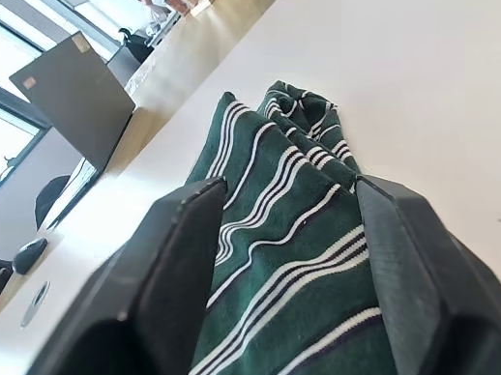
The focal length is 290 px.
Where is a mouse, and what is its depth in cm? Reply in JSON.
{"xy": [29, 252], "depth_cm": 60.6}
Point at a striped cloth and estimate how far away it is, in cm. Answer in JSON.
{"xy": [280, 158], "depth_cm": 14.6}
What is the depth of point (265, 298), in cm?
11.4
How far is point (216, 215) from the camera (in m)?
0.09
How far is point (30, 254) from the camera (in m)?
0.60
